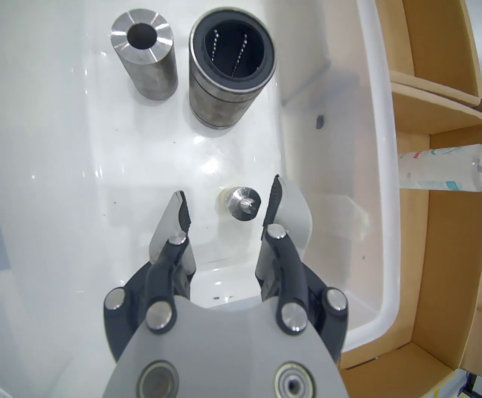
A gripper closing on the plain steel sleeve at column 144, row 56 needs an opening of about thirty-seven millimetres.
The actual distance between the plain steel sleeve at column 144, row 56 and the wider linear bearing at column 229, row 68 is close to fifty-eight millimetres.
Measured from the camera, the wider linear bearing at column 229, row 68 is one hundred thirty millimetres away.
